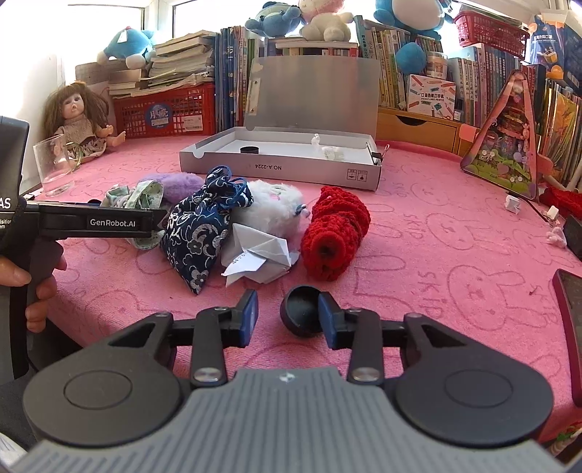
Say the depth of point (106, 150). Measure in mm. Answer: Approximately 602mm.
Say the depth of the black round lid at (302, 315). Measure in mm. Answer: Approximately 157mm.
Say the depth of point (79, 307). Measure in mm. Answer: Approximately 165mm.
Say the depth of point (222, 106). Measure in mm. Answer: Approximately 641mm.
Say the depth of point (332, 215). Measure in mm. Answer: Approximately 203mm.
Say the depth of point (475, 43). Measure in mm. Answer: Approximately 434mm.
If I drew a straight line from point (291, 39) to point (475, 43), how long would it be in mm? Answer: I get 484mm.
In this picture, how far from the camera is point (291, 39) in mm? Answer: Around 553mm.
